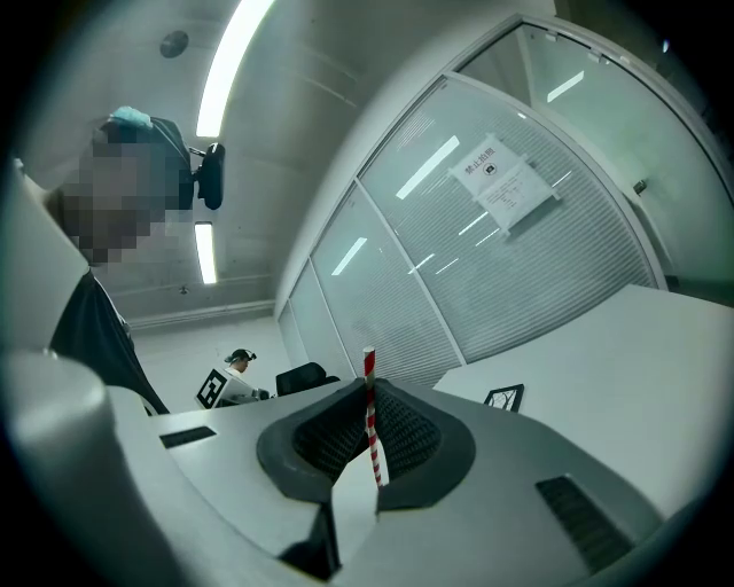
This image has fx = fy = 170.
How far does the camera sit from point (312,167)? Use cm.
184.3 centimetres
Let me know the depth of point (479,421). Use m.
0.058 metres
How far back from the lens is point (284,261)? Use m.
2.671 metres
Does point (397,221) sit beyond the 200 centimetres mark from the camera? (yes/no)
no
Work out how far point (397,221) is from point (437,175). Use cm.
39.0 centimetres
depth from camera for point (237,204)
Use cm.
204.8 centimetres
